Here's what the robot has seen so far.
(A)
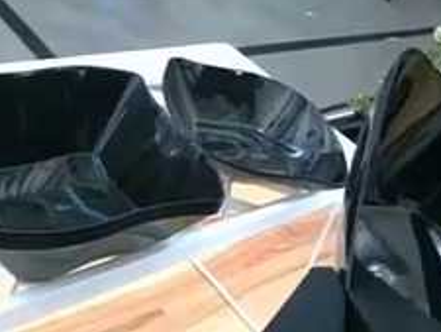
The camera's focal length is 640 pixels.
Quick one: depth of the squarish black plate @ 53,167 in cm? 26.5
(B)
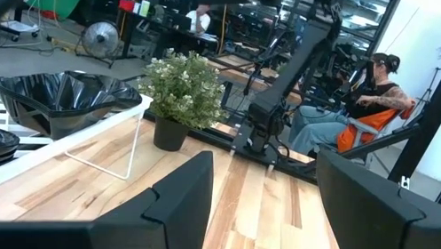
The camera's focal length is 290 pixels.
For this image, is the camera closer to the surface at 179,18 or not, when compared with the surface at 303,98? Nope
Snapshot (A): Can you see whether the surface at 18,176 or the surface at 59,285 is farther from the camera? surface at 18,176
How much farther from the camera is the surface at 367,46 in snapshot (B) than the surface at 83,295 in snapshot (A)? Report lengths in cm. 330.0
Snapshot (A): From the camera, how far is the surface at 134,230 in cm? 21.9
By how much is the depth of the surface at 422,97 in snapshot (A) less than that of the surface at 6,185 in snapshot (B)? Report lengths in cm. 29.2
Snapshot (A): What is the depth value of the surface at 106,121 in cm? 28.5
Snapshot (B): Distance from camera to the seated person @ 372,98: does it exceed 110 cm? Yep
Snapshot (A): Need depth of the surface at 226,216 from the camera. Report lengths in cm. 27.3
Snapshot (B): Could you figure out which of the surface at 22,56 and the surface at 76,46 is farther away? surface at 76,46
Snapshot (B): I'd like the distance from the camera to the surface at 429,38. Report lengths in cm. 324.8
